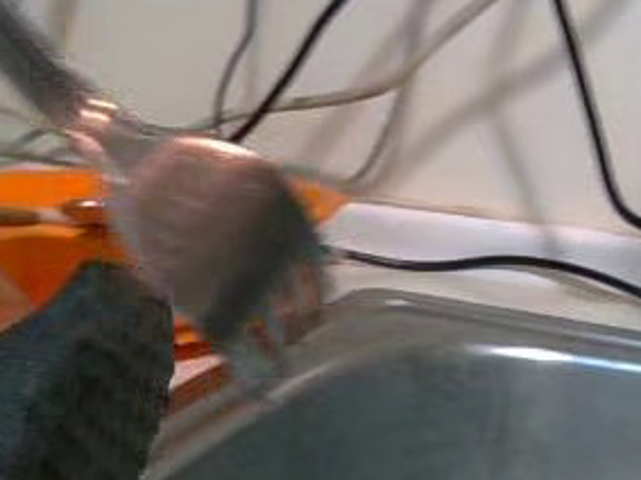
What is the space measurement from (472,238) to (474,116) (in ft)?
0.244

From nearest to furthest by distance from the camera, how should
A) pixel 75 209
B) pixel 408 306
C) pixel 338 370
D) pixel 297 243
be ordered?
1. pixel 297 243
2. pixel 75 209
3. pixel 338 370
4. pixel 408 306

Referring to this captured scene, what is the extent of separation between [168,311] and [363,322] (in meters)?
0.361

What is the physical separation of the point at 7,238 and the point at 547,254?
11.89 inches

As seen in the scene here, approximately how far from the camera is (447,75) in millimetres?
548

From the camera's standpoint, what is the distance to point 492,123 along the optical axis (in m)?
0.542

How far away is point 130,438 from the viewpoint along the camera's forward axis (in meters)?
0.085

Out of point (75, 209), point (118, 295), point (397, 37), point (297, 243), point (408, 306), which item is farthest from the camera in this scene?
point (397, 37)

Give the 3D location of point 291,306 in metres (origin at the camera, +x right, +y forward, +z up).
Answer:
(-0.005, 0.159, -0.012)

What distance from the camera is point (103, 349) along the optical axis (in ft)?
0.269

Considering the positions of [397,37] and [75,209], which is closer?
[75,209]

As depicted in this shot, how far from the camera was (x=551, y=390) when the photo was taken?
1.416 ft

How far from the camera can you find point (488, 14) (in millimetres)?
530

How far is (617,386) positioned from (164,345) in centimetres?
36.6

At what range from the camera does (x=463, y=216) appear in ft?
1.838

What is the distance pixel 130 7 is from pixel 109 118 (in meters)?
0.541

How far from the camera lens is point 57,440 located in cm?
7.2

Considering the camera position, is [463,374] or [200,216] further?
[463,374]

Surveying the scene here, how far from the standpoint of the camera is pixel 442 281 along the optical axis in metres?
0.526

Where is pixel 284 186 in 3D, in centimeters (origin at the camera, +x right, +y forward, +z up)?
(-0.6, 15.2, 0.9)

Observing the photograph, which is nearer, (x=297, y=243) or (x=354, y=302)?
(x=297, y=243)

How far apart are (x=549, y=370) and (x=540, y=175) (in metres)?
0.146

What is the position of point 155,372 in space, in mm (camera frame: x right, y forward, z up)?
(-16, 92, -13)
